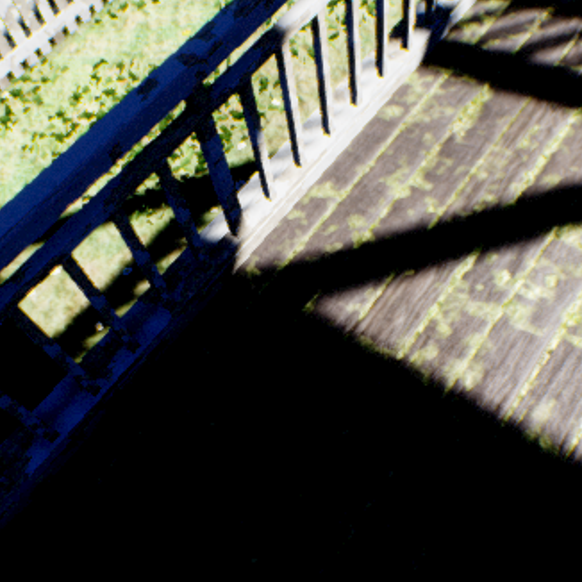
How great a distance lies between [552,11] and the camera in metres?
3.71

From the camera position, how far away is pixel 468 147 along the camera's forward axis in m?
3.18

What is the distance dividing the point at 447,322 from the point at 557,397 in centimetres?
54

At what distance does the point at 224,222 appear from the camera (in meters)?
3.01

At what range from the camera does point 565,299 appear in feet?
8.46

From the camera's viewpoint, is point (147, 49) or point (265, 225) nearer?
point (265, 225)

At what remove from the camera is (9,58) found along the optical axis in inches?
225

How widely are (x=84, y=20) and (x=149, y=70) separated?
1.24 m

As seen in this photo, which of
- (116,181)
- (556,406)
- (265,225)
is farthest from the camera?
(265,225)

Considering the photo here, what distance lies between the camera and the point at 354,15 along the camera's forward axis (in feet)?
9.44

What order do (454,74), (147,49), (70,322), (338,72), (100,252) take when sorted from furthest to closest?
1. (147,49)
2. (338,72)
3. (100,252)
4. (70,322)
5. (454,74)

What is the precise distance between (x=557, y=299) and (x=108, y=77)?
4.75 meters

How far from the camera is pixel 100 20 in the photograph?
249 inches

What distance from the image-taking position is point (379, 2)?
3057mm

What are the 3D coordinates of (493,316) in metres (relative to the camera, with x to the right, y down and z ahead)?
(0.89, 0.13, 2.58)

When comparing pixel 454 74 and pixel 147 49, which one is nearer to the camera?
pixel 454 74

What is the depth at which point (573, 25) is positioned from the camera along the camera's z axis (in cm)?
361

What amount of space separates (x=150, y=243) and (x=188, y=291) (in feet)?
6.13

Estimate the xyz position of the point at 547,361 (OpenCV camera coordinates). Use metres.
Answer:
(1.06, 0.30, 2.42)

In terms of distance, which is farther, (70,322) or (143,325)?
(70,322)

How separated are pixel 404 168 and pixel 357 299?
2.81 feet

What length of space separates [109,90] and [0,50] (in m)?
1.17

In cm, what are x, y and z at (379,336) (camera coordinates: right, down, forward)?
(39, 22, 260)
